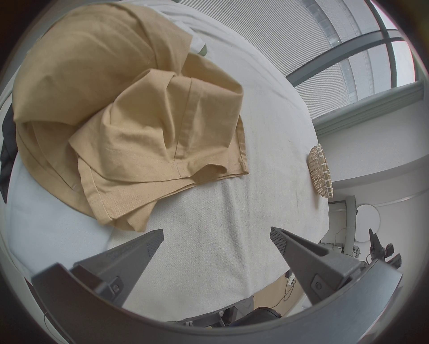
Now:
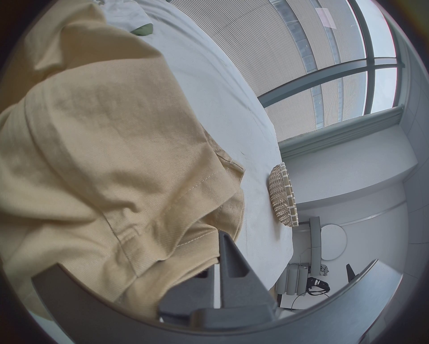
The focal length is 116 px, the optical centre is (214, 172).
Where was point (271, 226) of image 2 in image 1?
[312, 197]
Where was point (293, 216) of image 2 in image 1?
[329, 187]
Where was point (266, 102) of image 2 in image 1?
[295, 81]
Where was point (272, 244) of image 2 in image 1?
[313, 212]
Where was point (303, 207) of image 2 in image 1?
[340, 186]
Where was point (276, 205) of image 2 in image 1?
[315, 179]
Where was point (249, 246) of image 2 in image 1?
[298, 207]
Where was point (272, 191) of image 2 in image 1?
[312, 168]
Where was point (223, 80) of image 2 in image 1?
[264, 79]
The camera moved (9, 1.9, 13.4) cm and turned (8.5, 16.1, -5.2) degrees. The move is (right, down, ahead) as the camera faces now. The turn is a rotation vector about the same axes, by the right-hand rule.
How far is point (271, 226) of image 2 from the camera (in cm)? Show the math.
In image 1: (312, 197)
Lens distortion: too large to triangulate
Estimated depth ~ 36.5 cm
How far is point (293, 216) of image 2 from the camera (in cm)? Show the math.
In image 1: (329, 187)
Lens distortion: too large to triangulate
Estimated depth ~ 33.0 cm
